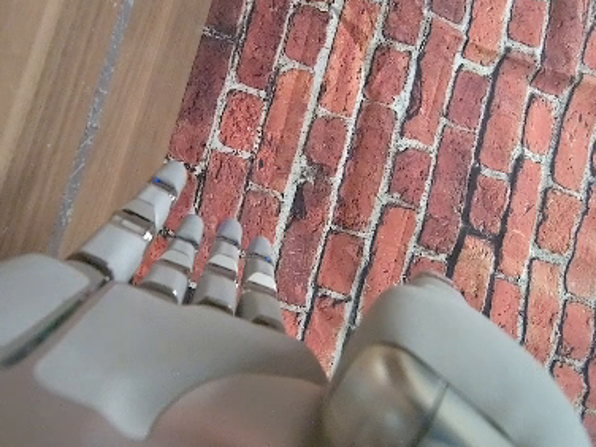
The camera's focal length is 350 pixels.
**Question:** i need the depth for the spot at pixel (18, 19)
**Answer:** 16.0 cm

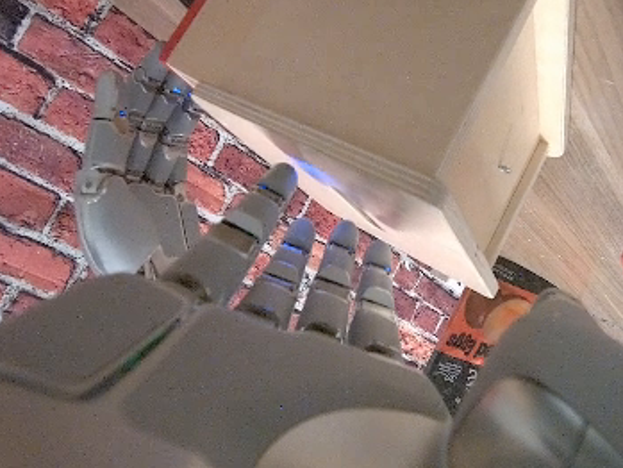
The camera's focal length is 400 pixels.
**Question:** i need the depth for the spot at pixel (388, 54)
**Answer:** 15.0 cm

